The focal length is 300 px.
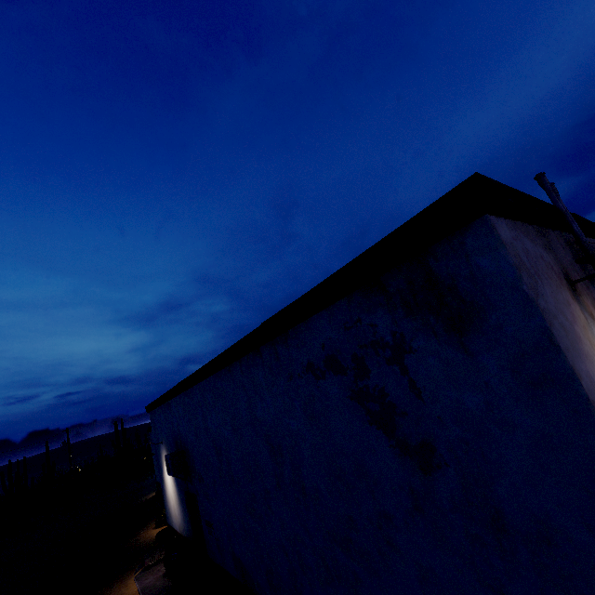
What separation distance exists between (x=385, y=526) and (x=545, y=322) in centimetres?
249

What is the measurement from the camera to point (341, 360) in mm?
3244

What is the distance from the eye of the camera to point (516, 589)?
208cm

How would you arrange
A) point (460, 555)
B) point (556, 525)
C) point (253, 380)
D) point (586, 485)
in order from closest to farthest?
point (586, 485), point (556, 525), point (460, 555), point (253, 380)

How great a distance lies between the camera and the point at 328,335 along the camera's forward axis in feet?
11.1

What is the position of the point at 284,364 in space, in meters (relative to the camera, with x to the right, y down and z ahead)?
(-0.19, 0.94, 4.13)

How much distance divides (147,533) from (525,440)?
1662 cm

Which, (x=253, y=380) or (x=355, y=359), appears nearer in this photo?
(x=355, y=359)

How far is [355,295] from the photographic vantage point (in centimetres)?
302

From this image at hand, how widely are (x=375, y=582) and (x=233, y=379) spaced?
11.2 ft

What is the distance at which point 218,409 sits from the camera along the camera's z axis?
614cm

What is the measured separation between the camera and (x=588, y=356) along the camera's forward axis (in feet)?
6.70

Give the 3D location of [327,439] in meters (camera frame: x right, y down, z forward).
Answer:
(0.36, 1.68, 3.53)

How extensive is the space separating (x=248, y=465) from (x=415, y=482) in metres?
3.49

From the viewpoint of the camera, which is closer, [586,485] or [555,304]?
[586,485]

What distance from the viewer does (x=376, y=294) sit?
2809 mm

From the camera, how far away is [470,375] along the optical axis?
2205 mm

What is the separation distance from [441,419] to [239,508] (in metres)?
5.06

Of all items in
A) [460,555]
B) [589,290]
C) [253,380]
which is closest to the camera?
[460,555]

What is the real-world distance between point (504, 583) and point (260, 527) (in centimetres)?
408

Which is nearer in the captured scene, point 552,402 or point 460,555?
point 552,402

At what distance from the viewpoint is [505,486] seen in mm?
2084

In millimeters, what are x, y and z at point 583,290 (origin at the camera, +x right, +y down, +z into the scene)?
(2658, -65, 2766)
